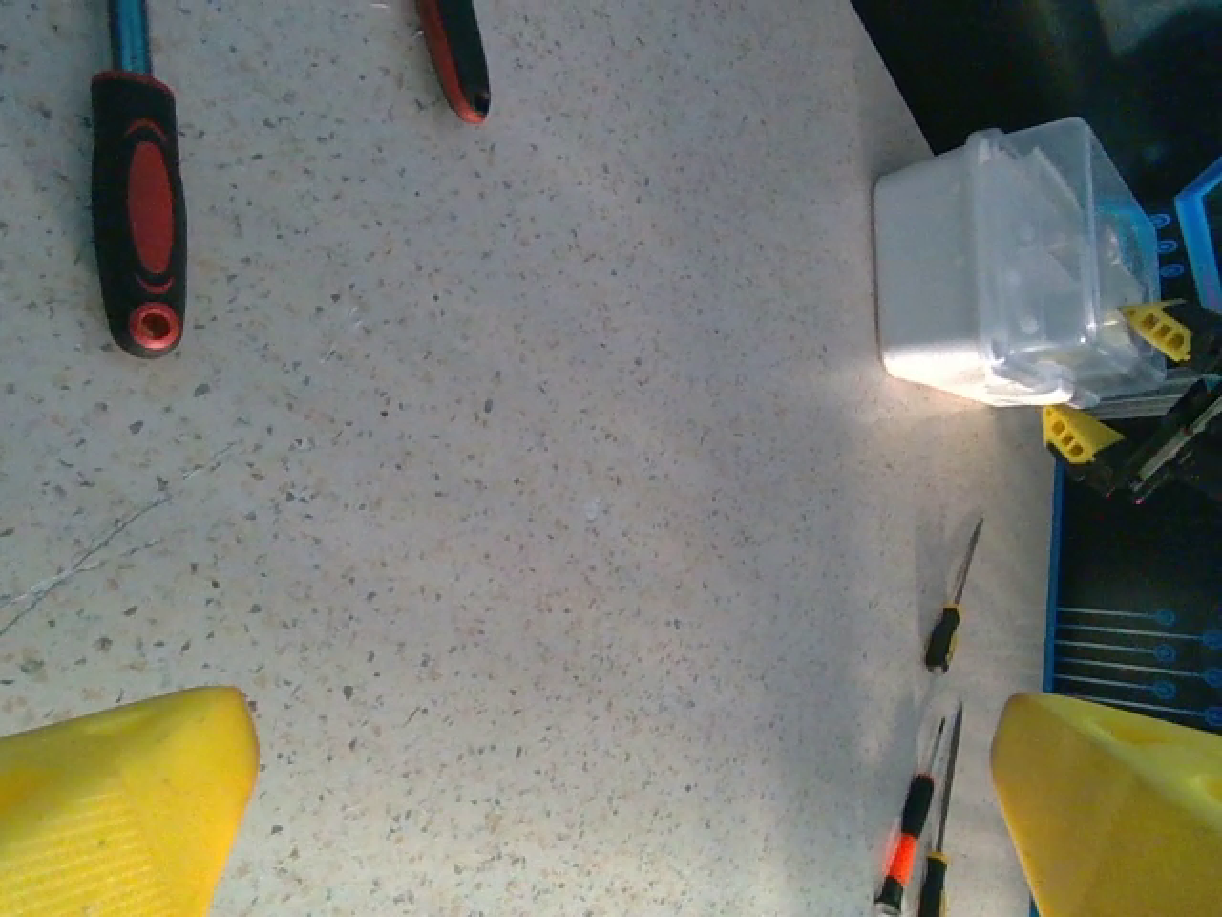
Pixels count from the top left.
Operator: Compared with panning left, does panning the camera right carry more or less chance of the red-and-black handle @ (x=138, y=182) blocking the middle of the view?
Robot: less
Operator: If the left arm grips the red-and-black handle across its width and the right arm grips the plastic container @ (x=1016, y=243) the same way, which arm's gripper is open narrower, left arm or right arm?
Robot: left arm
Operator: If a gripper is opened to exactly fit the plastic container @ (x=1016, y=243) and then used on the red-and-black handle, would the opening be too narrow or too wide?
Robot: too wide
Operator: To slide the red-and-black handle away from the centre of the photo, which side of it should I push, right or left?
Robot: right
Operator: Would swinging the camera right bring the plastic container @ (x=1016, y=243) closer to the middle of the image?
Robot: yes
